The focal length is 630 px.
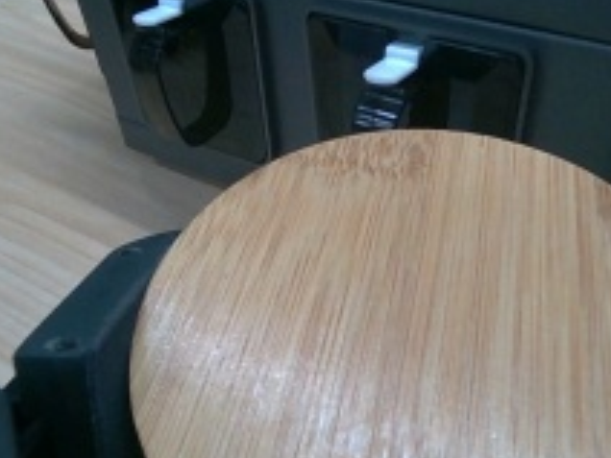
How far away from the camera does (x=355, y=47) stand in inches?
8.71

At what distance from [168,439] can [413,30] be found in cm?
17.0

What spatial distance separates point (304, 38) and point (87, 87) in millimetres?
264

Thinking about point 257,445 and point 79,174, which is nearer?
point 257,445

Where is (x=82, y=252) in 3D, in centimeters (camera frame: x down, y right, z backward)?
(1.2, -11.4, -32.7)

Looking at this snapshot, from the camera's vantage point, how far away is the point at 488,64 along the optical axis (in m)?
0.195

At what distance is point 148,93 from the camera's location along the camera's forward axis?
269 mm

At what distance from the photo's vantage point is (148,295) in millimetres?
80

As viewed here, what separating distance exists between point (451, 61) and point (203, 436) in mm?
168

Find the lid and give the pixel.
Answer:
[436, 367]

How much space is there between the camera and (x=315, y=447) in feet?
0.207

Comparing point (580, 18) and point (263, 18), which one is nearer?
point (580, 18)

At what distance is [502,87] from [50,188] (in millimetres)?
272

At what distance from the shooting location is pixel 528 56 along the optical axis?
187 millimetres

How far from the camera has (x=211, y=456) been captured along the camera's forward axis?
2.50 inches

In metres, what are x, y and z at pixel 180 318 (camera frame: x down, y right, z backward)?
(0.011, -0.015, -0.076)

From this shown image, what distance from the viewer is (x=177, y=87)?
0.268 metres

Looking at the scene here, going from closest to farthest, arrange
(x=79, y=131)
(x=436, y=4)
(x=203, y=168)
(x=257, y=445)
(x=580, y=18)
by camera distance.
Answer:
(x=257, y=445) → (x=580, y=18) → (x=436, y=4) → (x=203, y=168) → (x=79, y=131)
